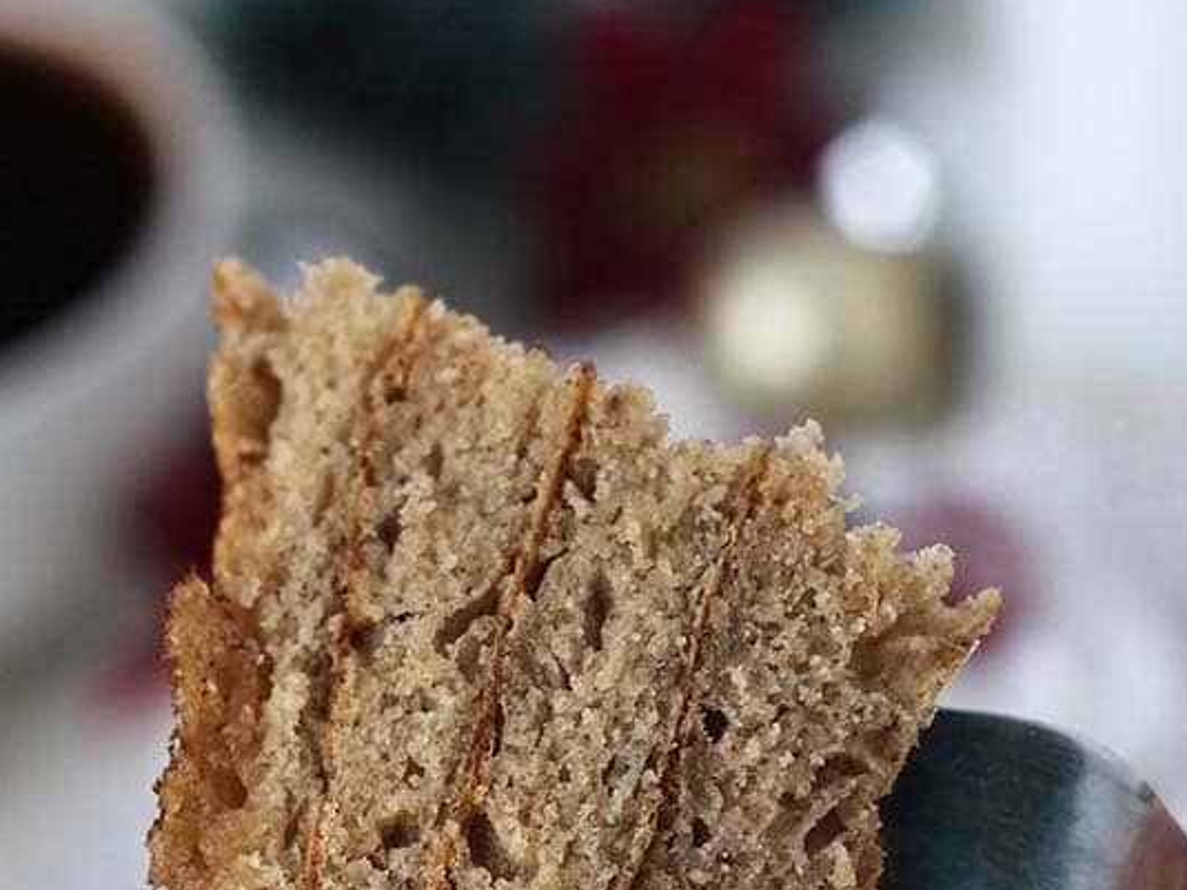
1. Which of these two is further from the camera: the spot at 271,837, the gold ornament ball at pixel 826,322?
As for the spot at 271,837 and the gold ornament ball at pixel 826,322, the farther away is the gold ornament ball at pixel 826,322.
2. How far from the camera would you say the spot at 1092,802 is?
Seen from the camera, the spot at 1092,802 lies at a depth of 0.251m.
3. Depth estimate for the spot at 795,742, please.
Measured from the camera, the spot at 795,742 is 0.241m away.
4. What distance is the spot at 586,542 from the camera at?
Looking through the camera, the spot at 586,542 is about 0.245m away.
5. I need the actual distance from the gold ornament ball at pixel 826,322 to the spot at 795,742, not the on-screen one.
The direct distance between the gold ornament ball at pixel 826,322 and the spot at 795,742 works out to 0.180m.
6. Could you work out the distance between the spot at 586,542 and the spot at 1092,802?
The distance from the spot at 586,542 to the spot at 1092,802 is 0.035m.
